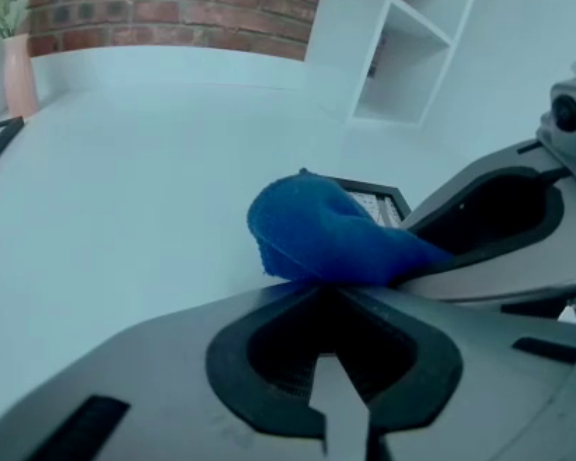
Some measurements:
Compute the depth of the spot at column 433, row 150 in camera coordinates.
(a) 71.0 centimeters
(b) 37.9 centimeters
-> b
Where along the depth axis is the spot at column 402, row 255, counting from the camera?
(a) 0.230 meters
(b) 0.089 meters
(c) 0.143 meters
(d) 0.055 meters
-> b
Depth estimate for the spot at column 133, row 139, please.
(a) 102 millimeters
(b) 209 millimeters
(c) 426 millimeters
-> b
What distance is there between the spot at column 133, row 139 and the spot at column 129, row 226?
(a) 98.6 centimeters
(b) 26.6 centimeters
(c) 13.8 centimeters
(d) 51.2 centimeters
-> c
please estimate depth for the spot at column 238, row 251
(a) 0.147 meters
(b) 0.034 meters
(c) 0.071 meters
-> a
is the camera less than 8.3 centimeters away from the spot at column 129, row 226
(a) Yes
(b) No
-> b
